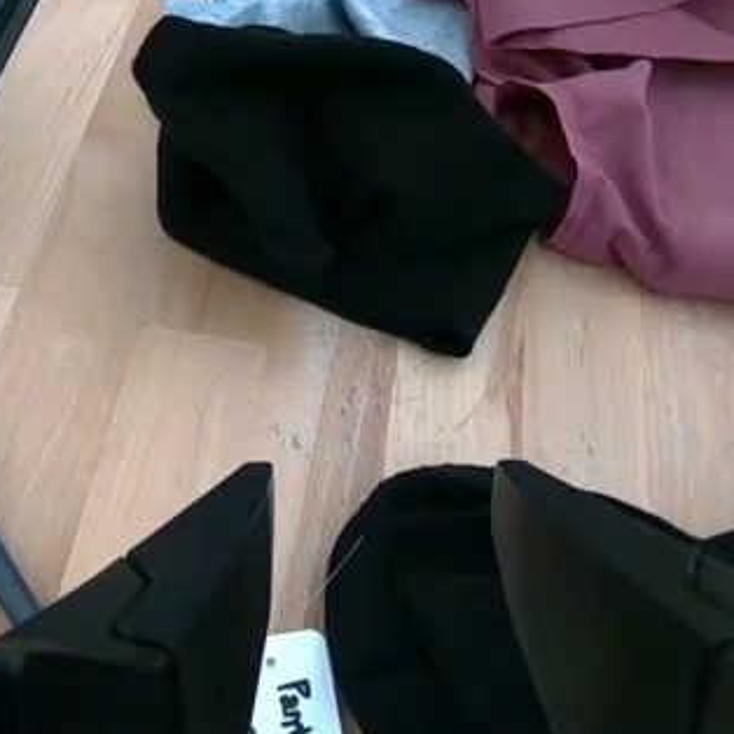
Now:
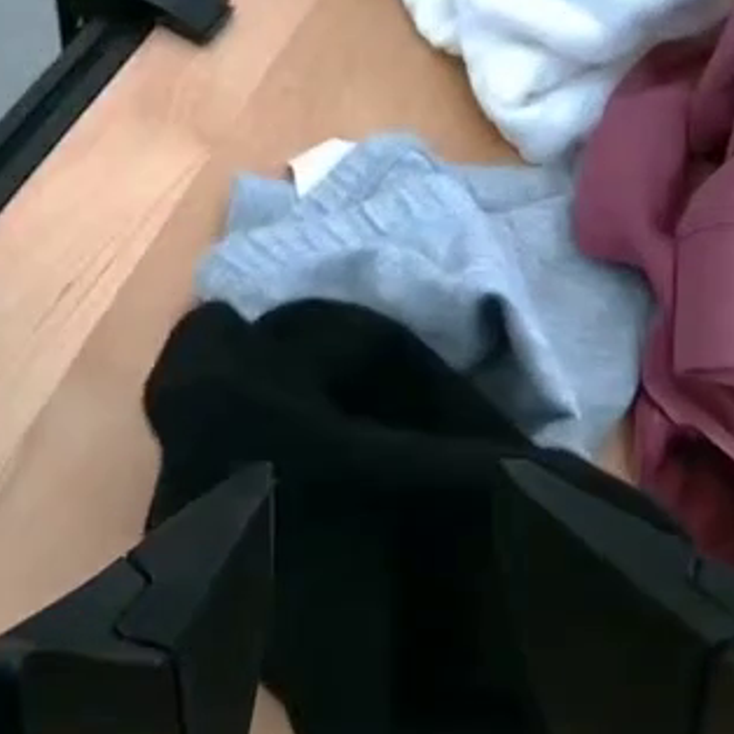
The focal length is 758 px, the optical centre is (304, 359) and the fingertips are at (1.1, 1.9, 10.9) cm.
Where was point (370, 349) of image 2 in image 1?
[277, 39]
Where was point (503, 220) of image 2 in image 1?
out of view
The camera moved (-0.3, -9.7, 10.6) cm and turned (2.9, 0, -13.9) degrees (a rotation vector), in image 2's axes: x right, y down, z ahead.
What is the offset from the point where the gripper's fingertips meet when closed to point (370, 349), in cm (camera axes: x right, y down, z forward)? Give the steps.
In image 1: (277, 39)
Lens distortion: small
Corrected for the turn = (277, 39) rotated by (-2.9, 0, 13.9) degrees = (349, 86)
Shift in y = 86 - 349 = -263 px
Pixels from centre = 86 - 359 = -273 px
Depth = (focal length * move down - pixels from centre * move ahead) / shift = (758 * (-9.7) - (-273) * 10.6) / (-263) = (-7352.6 - (-2893.8)) / (-263) = -4458.8 / (-263) = 17.0 cm
Right of the camera = (x - centre x) * depth / focal length = (370 - 304) * 17.0 / 758 = 1.5 cm
Down from the camera = (y - centre y) * depth / focal length = (349 - 359) * 17.0 / 758 = -0.2 cm
Offset = (right, down, depth) - fingertips = (1.5, -0.2, 17.0) - (1.1, 1.9, 10.9) = (0.4, -2.1, 6.1) cm
Is that point where the fingertips would close? no
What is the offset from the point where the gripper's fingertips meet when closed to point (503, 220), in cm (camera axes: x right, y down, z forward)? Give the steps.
In image 1: out of view, so can't triangulate
Estimated depth ~ 25.2 cm
Right of the camera = (x - centre x) * depth / focal length = (503 - 304) * 25.2 / 758 = 6.6 cm
Down from the camera = (y - centre y) * depth / focal length = (220 - 359) * 25.2 / 758 = -4.6 cm
Offset = (right, down, depth) - fingertips = (6.6, -4.6, 25.2) - (1.1, 1.9, 10.9) = (5.5, -6.5, 14.3) cm
Is that point where the fingertips would close? no
